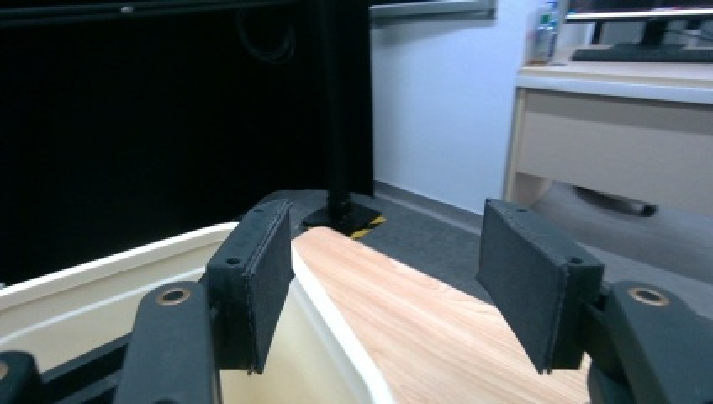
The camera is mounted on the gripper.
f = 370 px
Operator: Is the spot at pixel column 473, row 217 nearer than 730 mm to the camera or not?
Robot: No
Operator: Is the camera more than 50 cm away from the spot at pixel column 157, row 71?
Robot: Yes
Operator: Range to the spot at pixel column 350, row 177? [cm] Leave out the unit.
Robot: 175.5
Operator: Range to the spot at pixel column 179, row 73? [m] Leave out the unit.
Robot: 1.250
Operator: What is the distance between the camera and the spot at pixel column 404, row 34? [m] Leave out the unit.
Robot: 1.556
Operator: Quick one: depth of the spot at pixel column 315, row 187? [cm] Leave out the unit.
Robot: 191.2
